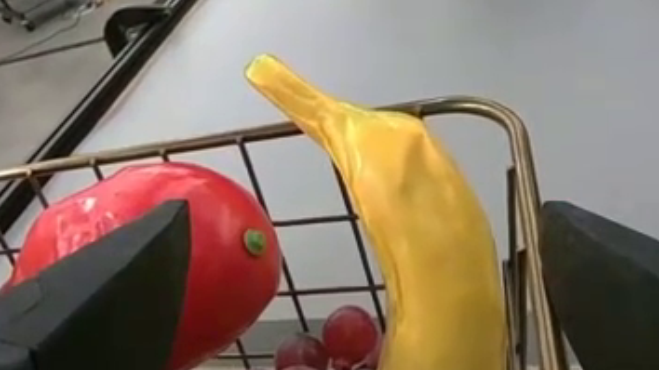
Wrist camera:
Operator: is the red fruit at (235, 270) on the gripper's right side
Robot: no
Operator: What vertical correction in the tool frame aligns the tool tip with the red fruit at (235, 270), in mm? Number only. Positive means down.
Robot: 36
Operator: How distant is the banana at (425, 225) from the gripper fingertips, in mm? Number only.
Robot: 49
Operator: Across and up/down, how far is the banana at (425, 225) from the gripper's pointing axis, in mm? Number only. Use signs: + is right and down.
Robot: [19, 22]
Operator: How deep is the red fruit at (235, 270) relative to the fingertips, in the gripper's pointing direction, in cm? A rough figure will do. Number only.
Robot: 4
